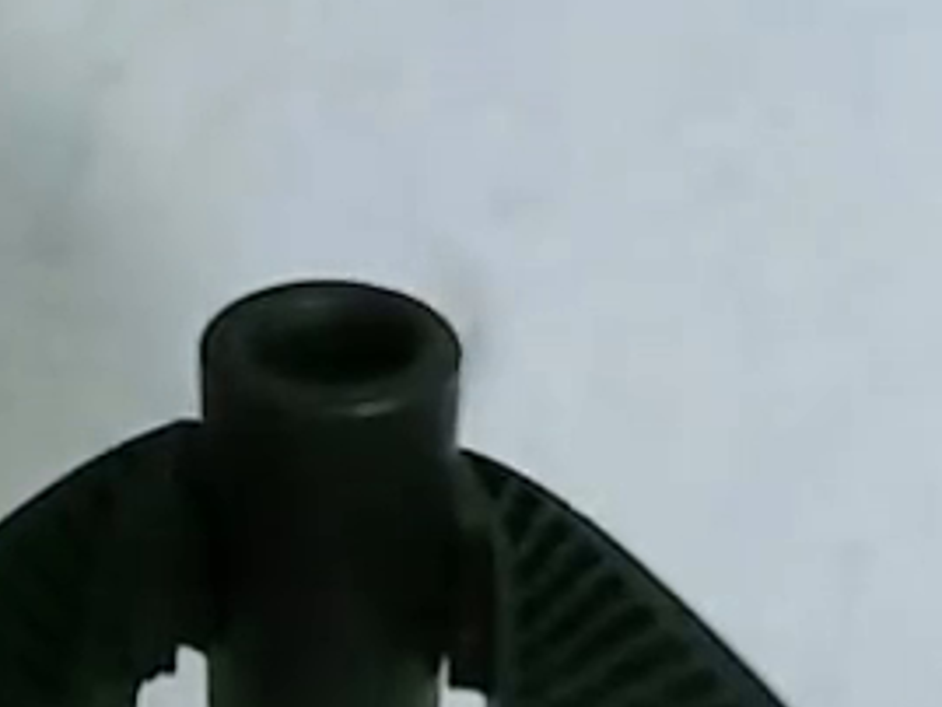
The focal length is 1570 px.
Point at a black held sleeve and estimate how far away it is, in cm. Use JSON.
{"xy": [330, 540], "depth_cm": 12.2}
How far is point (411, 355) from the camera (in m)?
0.126
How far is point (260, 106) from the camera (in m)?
0.200
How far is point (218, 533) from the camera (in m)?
0.127
